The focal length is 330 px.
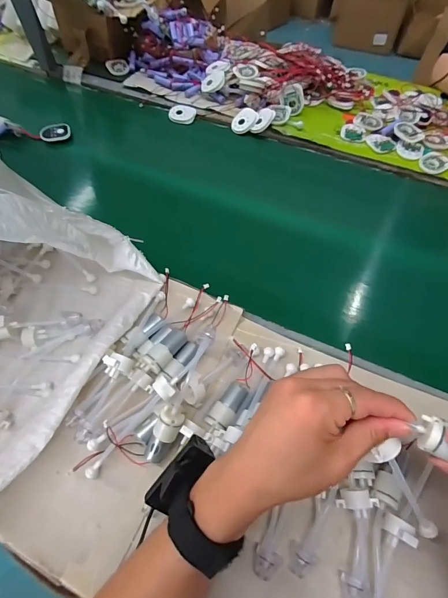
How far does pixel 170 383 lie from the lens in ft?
1.123

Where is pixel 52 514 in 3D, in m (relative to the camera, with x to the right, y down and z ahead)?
(-0.183, 0.229, 0.352)

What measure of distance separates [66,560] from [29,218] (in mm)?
342

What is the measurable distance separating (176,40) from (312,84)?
13.22 inches

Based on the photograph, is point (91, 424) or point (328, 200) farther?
point (328, 200)

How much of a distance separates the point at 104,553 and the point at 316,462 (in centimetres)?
25.6

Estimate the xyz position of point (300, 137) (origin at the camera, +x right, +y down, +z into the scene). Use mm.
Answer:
(159, -335, 686)

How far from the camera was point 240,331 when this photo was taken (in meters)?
0.445

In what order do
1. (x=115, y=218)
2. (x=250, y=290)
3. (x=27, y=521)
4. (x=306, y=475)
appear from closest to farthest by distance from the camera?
(x=306, y=475) → (x=27, y=521) → (x=115, y=218) → (x=250, y=290)

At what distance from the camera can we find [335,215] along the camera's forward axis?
0.686 meters

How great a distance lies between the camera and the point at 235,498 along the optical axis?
241mm

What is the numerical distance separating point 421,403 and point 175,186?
50.7 centimetres

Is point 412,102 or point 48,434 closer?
point 48,434

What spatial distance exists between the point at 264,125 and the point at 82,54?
53.9 cm

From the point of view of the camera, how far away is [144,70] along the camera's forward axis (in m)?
0.815

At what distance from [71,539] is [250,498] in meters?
0.227

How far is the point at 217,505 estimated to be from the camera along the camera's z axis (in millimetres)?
245

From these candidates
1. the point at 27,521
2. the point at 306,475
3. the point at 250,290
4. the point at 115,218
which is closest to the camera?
the point at 306,475

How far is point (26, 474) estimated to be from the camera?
0.376 metres

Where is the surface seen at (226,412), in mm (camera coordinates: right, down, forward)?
(3, 128, 372)

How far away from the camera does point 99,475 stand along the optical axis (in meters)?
0.365

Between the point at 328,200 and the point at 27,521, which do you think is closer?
the point at 27,521

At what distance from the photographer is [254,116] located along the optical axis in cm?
69.9
